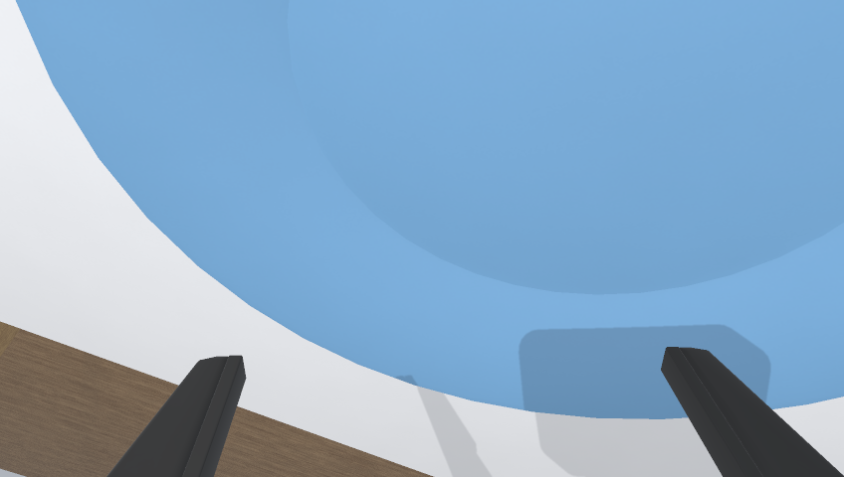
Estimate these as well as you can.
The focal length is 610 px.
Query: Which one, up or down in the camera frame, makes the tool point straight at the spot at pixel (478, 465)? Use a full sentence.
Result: Going by the hand-eye camera, the hand must shift toward the spot at pixel (478, 465) down.
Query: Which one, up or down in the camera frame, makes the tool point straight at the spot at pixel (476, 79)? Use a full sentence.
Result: Going by the hand-eye camera, the hand must shift toward the spot at pixel (476, 79) up.
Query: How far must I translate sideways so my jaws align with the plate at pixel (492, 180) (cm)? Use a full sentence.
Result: Compared with the fingertips, the plate sits off to the side by 1.4 centimeters right.
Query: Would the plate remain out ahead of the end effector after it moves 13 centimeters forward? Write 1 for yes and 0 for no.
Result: 0
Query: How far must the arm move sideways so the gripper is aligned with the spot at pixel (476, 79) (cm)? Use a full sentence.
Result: I need to move sideways to line up with the spot at pixel (476, 79), and the move is 0.8 centimeters right.
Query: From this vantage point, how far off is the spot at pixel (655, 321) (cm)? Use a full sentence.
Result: In this image, the depth of the spot at pixel (655, 321) is roughly 18.0 centimeters.
